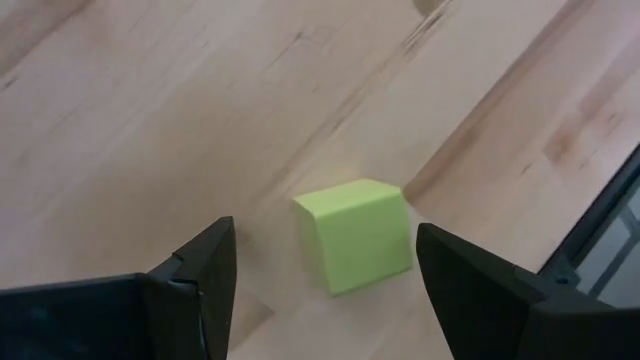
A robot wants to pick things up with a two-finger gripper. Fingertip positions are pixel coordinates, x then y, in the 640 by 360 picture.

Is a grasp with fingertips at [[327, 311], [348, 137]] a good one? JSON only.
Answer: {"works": true}

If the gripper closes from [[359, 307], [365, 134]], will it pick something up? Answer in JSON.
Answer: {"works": true}

